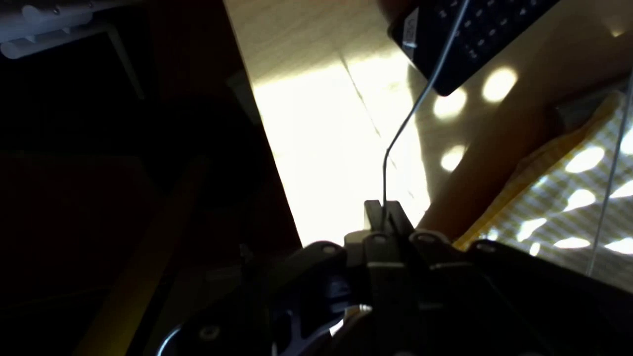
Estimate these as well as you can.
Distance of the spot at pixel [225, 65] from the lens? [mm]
963 millimetres
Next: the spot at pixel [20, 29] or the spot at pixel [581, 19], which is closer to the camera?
the spot at pixel [581, 19]
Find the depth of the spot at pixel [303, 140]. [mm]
264 millimetres
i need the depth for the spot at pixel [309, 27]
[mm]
226 millimetres
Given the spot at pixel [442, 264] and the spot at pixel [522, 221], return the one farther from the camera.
the spot at pixel [522, 221]
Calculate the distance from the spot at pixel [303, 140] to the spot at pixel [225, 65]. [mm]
788 millimetres
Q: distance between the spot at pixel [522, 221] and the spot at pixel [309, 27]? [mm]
196 millimetres
